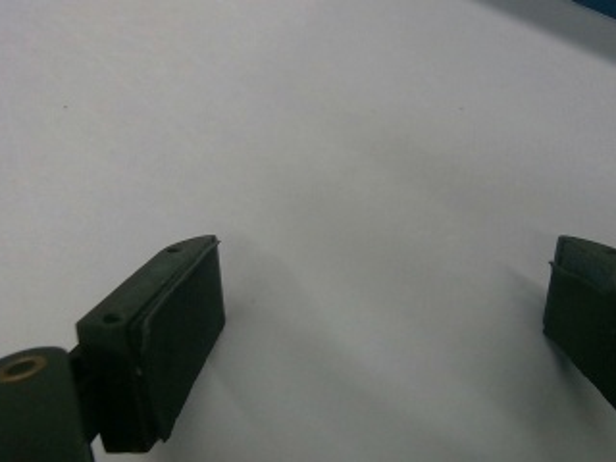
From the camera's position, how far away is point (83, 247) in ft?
0.39

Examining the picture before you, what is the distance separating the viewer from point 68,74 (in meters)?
0.15

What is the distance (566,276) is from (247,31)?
0.445 feet

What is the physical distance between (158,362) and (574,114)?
0.452 ft

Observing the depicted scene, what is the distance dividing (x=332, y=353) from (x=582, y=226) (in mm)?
77

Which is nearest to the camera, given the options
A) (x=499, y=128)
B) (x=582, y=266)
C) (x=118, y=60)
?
(x=582, y=266)

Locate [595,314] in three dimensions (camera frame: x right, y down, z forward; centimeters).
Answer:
(5.1, 1.5, 7.0)

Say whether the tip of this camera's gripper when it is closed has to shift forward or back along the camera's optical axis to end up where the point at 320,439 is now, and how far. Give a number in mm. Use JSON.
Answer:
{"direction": "back", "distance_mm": 20}

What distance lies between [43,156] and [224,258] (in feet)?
0.23

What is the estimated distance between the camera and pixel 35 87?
15.0 cm

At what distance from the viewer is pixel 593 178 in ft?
0.38

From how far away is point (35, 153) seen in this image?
0.447 ft

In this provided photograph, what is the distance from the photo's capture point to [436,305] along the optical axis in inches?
4.04

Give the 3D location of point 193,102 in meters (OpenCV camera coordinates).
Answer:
(-0.037, -0.042, 0.142)

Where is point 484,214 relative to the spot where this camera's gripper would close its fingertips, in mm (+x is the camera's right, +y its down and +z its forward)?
(30, -11, 2)

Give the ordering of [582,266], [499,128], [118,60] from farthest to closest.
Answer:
[118,60], [499,128], [582,266]

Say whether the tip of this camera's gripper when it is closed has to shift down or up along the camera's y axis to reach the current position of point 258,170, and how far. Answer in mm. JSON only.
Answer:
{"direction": "up", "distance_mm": 25}

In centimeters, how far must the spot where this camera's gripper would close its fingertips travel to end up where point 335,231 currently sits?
1.3

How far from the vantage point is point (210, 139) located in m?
0.13

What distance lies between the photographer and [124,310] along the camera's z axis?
6.4 centimetres

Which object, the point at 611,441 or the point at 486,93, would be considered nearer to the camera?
the point at 611,441

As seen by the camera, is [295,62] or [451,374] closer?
[451,374]

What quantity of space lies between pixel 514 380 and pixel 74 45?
18.0 centimetres

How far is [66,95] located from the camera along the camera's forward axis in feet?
0.48

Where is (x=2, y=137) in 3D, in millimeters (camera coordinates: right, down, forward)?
(-95, -29, 140)

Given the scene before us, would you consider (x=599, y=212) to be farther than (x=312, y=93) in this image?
No

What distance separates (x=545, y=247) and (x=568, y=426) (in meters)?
0.04
